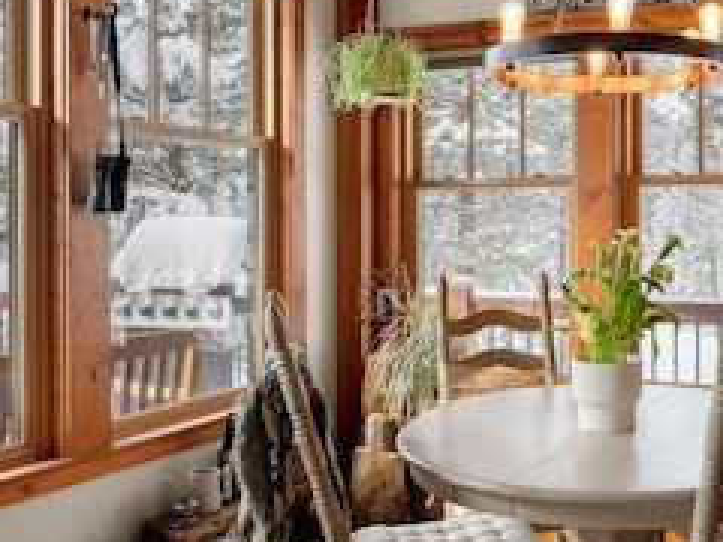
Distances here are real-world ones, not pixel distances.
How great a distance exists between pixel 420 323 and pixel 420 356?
13 cm

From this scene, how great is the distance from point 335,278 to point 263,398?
4.45ft

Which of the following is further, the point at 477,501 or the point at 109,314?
the point at 109,314

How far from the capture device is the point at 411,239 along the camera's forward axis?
4252mm

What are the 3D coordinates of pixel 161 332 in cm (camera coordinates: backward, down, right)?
(-354, 21, -67)

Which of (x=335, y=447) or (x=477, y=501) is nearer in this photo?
(x=477, y=501)

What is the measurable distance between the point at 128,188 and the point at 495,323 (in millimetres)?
1302

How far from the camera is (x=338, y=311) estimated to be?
168 inches

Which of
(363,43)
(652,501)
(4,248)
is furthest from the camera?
(363,43)

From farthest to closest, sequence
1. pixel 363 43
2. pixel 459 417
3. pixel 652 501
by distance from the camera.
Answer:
pixel 363 43, pixel 459 417, pixel 652 501

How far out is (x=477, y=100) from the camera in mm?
4063

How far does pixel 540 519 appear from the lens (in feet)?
6.01

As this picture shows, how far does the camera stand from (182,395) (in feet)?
11.9

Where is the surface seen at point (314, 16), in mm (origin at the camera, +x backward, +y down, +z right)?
(-4076, -1093, -178)

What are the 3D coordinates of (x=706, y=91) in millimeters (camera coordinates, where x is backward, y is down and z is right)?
(-3501, -711, 1363)

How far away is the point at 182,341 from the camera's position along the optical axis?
3619mm

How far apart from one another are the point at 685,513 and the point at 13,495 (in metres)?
1.99

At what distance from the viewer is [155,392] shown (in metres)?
3.54

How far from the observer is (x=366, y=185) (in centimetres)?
423

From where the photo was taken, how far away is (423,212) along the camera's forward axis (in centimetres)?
424

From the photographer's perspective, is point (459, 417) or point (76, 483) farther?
point (76, 483)

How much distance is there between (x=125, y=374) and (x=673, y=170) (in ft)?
7.04

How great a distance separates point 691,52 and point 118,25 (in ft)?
6.86
